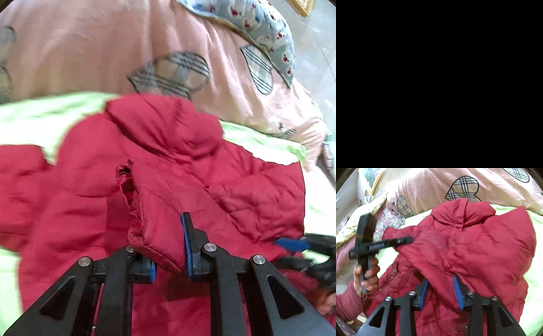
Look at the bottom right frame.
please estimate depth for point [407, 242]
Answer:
Around 18.2 cm.
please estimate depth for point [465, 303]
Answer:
Around 6.2 cm.
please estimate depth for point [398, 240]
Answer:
Around 17.0 cm.
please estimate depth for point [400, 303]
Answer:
Around 6.0 cm.
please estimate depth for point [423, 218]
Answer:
Around 50.6 cm.
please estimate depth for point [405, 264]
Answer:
Around 22.9 cm.
